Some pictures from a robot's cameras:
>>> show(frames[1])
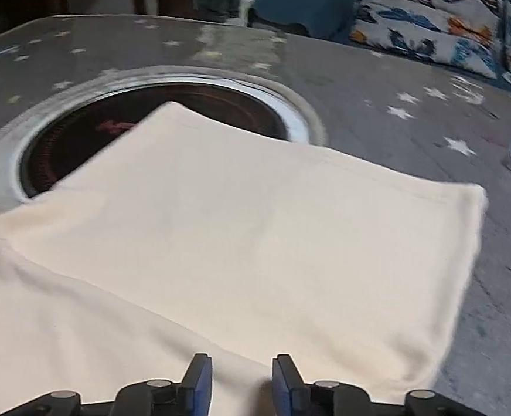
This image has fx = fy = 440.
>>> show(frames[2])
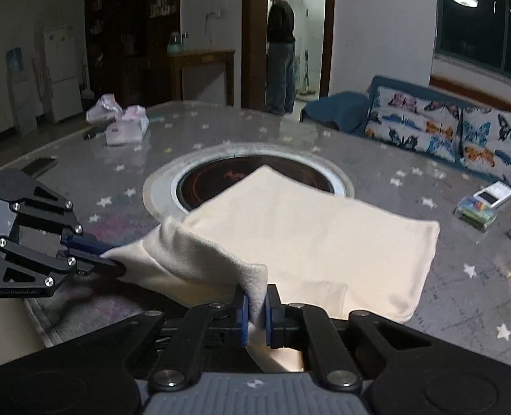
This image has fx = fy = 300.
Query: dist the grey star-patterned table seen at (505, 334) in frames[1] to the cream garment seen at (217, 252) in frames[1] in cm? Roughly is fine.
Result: about 17 centimetres
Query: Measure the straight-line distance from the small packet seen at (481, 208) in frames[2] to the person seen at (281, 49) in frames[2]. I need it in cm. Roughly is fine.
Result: about 294 centimetres
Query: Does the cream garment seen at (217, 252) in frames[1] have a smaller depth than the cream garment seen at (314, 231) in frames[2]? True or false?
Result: true
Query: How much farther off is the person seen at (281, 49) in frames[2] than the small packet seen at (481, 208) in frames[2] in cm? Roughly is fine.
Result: about 242 centimetres
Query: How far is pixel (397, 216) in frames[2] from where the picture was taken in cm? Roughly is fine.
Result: about 36 centimetres
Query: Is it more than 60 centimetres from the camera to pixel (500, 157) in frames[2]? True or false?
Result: true
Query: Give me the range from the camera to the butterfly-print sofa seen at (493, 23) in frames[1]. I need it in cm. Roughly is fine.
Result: about 153 centimetres
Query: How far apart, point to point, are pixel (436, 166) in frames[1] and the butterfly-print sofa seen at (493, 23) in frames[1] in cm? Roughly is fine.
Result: about 165 centimetres
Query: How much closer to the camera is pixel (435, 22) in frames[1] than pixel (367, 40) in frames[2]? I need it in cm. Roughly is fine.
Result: 24 centimetres
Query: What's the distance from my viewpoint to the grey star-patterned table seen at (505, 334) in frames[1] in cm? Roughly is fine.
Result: about 21 centimetres
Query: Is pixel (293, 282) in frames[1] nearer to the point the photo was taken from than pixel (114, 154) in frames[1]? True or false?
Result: true
